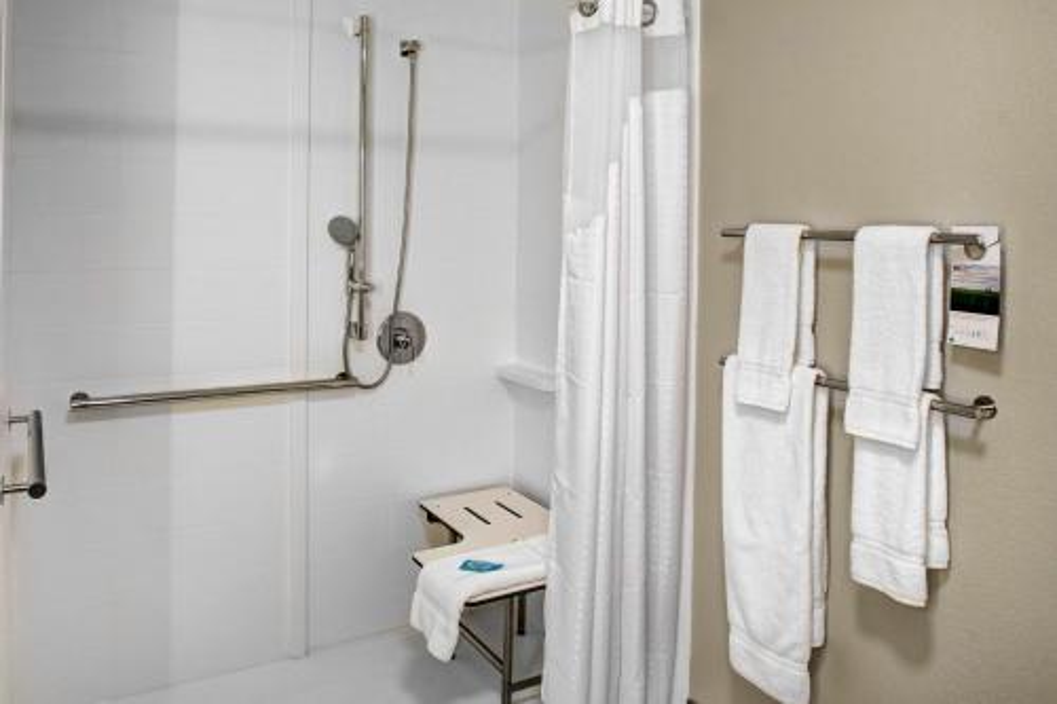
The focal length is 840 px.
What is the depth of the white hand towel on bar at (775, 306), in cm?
177.7
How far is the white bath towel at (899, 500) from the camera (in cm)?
151.6
